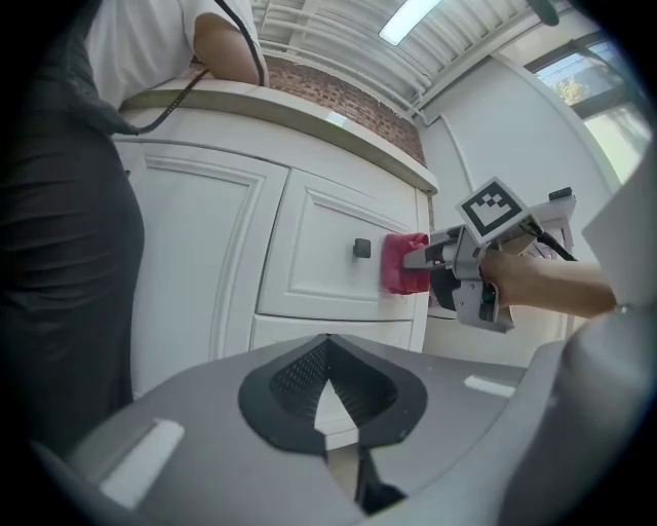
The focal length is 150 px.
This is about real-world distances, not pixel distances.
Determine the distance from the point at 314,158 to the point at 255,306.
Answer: 25.6 cm
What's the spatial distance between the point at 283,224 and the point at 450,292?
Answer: 26.2 cm
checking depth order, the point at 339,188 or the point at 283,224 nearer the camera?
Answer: The point at 283,224
